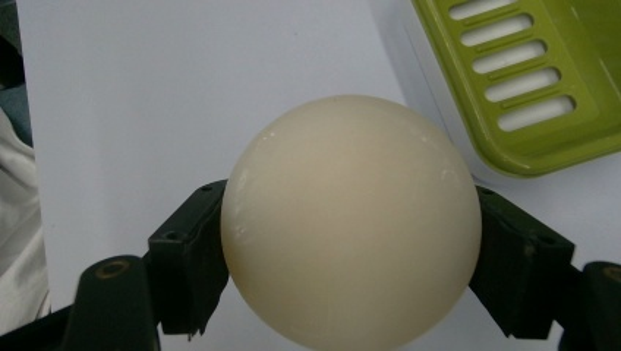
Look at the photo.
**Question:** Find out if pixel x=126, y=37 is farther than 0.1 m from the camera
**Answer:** yes

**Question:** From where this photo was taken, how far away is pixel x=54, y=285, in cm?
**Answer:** 17.9 cm

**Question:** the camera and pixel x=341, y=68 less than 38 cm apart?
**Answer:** yes

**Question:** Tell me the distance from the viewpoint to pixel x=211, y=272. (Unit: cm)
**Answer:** 7.7 cm

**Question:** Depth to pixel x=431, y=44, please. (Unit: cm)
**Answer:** 15.6 cm

